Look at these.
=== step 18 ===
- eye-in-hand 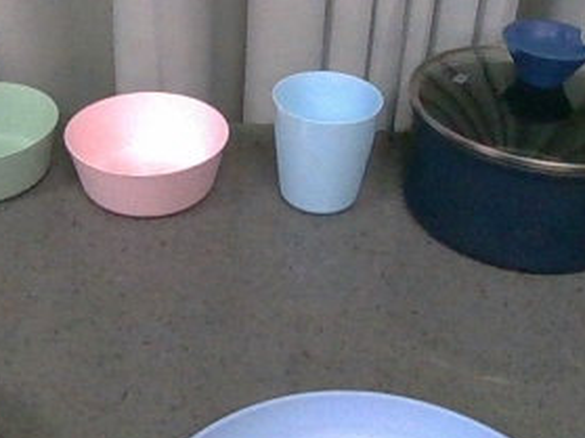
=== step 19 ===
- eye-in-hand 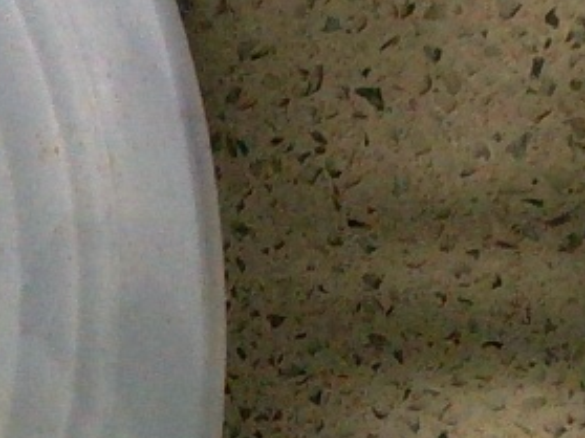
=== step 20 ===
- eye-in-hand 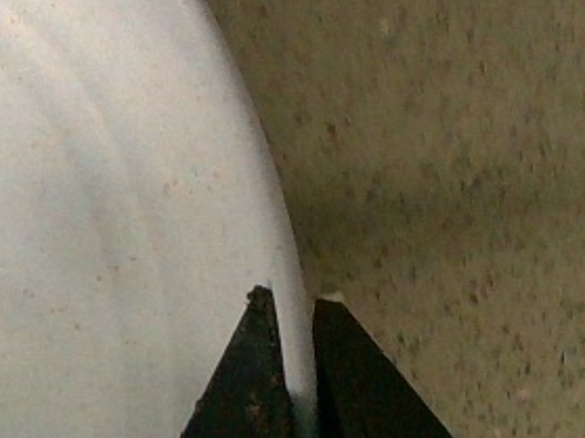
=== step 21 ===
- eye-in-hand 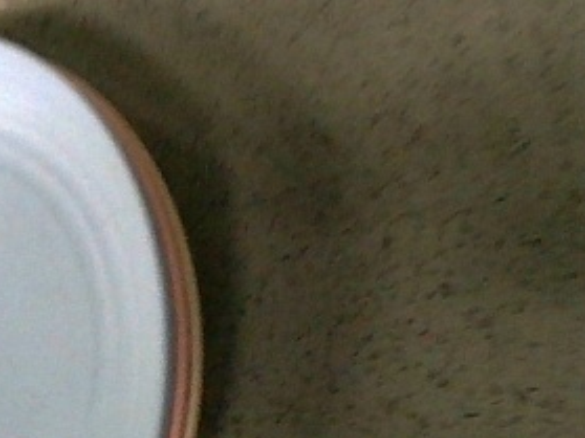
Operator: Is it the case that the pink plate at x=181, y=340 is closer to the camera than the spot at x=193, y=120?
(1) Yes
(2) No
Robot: 1
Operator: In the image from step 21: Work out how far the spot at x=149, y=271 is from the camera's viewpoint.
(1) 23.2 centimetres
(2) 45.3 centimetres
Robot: 1
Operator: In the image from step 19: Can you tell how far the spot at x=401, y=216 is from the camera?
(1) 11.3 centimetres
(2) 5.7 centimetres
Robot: 1
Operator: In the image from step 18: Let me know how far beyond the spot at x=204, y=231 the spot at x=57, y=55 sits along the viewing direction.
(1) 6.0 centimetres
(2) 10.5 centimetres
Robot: 2
